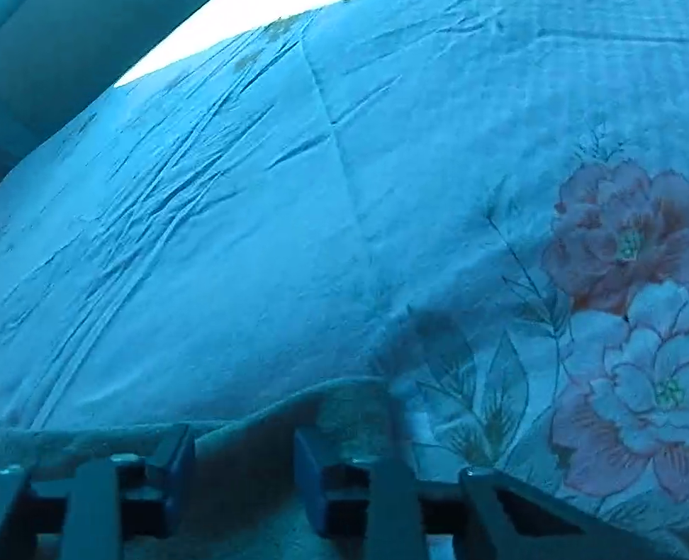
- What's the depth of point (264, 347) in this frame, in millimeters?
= 208
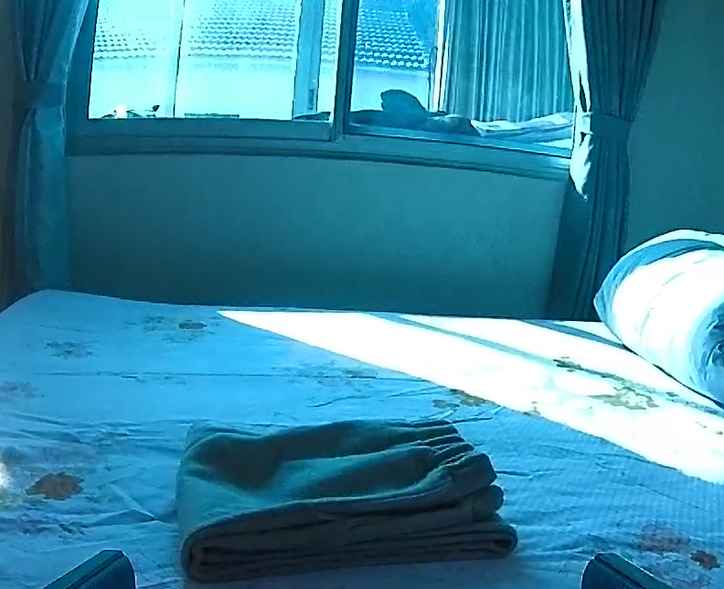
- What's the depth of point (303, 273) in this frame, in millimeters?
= 2037
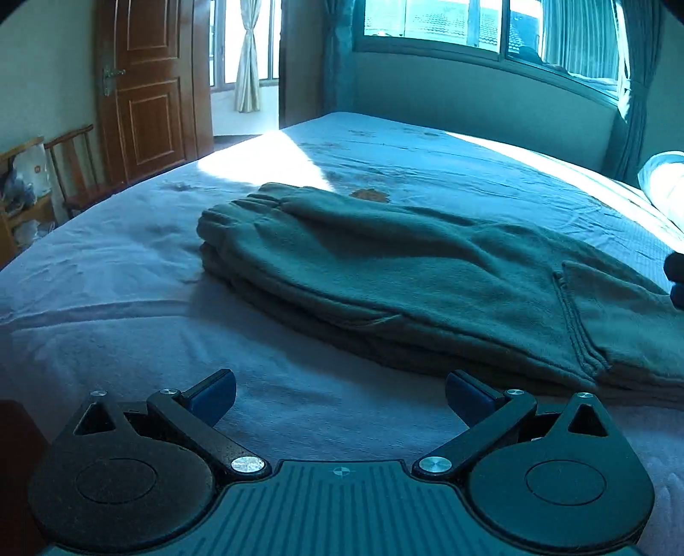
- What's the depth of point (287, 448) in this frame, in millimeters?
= 136
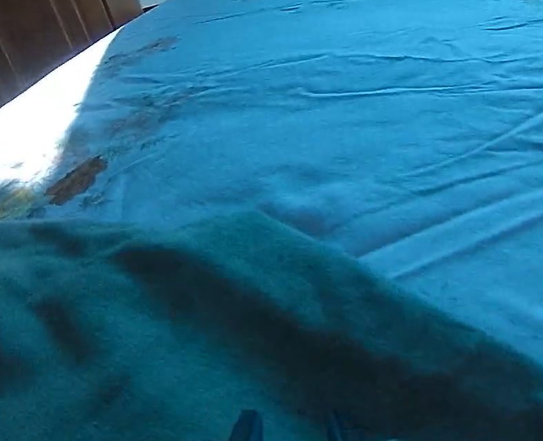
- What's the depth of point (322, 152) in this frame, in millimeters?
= 318
